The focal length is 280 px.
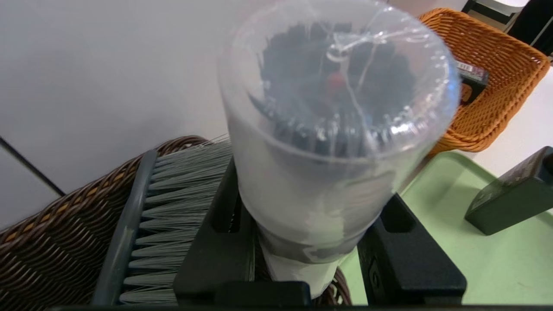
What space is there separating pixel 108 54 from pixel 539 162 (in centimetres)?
37.6

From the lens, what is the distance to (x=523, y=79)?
0.392 m

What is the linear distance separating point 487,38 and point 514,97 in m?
0.171

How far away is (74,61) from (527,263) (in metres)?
0.464

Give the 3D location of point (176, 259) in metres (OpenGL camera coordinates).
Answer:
(-0.064, -0.065, -0.177)

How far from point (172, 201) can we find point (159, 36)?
0.108 m

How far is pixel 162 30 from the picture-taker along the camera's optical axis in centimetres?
17.5

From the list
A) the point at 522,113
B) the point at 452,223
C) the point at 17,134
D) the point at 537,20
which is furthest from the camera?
the point at 537,20

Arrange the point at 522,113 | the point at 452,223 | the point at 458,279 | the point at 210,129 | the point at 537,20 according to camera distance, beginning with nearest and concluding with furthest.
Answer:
1. the point at 458,279
2. the point at 210,129
3. the point at 452,223
4. the point at 522,113
5. the point at 537,20

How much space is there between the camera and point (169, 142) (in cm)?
23.7

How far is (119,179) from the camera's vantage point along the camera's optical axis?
0.218 meters

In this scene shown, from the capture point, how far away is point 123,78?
178 mm

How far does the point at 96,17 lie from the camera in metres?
0.145

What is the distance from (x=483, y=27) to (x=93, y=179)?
59.2 cm

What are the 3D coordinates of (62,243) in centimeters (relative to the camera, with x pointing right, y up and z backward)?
(-16.4, -6.6, -21.1)

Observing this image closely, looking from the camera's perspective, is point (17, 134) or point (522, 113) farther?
point (522, 113)

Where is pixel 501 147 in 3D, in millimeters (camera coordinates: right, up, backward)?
(345, 16, -422)

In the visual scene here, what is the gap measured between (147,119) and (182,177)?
0.058m

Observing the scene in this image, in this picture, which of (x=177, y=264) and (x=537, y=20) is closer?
(x=177, y=264)

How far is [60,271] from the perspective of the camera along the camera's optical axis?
224mm

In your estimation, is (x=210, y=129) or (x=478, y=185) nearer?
(x=210, y=129)

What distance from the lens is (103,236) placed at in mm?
237

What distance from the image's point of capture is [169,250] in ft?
0.580
